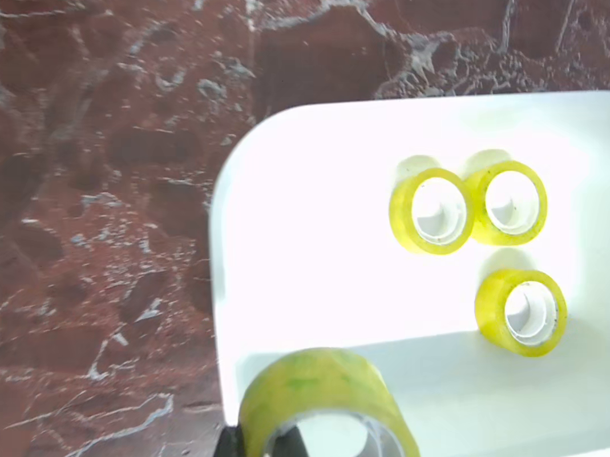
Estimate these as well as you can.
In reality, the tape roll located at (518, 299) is 2.1 inches wide.
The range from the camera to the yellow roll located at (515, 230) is 9.1 inches.
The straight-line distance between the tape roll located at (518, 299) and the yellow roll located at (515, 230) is 1.9 inches.
